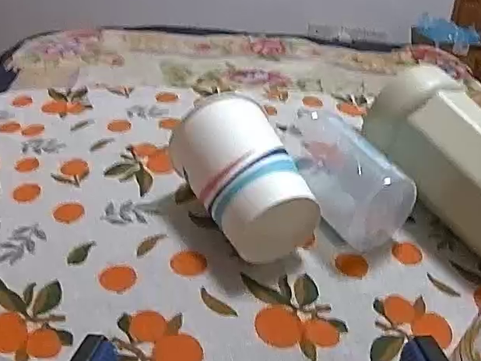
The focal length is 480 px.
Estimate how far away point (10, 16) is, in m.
1.85
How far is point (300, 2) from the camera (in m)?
2.08
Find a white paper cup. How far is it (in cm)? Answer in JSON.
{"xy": [229, 155], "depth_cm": 26.0}
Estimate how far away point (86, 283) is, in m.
0.24
